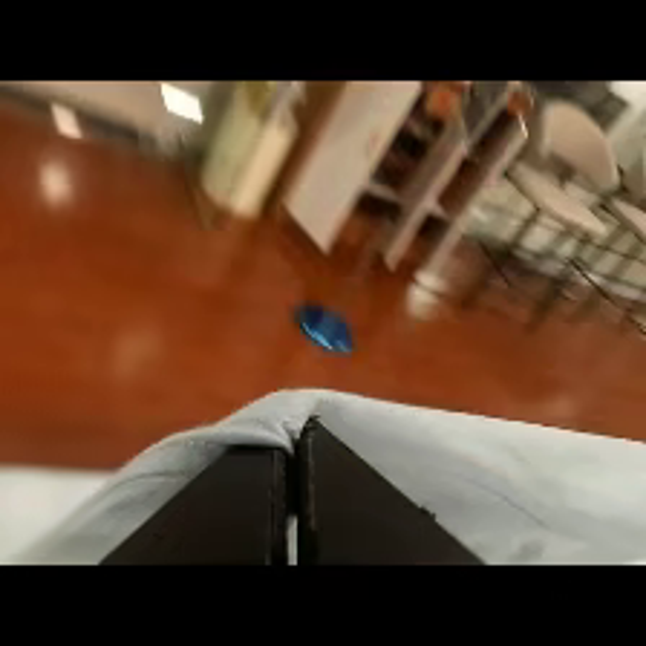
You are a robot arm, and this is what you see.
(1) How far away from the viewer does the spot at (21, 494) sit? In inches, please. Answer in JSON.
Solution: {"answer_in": 29.2}
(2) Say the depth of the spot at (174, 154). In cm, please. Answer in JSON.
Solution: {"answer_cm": 236.6}
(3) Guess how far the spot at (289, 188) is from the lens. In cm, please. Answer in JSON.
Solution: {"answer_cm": 242.9}
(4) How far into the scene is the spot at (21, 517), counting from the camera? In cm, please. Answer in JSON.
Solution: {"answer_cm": 72.2}
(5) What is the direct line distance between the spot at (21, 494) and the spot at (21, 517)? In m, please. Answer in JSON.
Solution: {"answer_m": 0.028}
